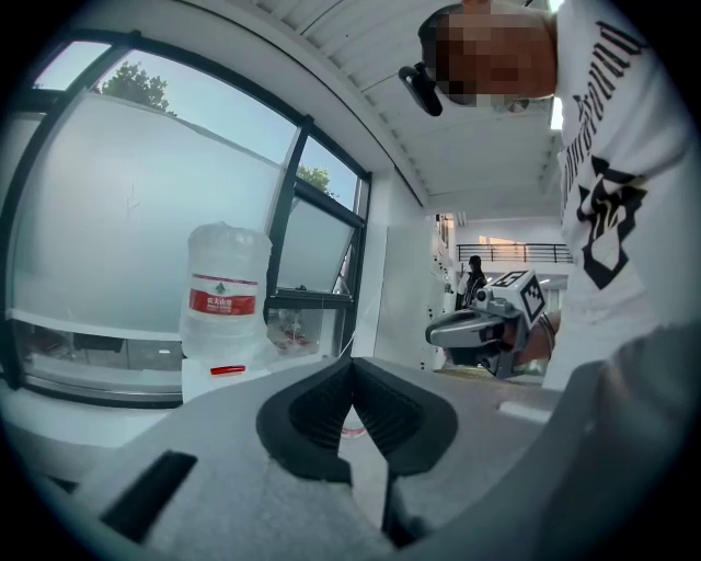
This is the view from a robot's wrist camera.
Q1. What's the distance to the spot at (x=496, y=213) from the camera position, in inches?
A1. 74.2 in.

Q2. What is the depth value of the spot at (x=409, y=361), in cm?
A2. 123.4 cm.

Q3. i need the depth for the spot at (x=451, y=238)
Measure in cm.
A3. 570.2 cm.

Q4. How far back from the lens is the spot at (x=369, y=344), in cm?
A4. 145.8 cm.

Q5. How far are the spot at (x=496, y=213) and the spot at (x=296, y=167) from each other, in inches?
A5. 106.0 in.

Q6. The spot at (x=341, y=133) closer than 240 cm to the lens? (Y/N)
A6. Y.

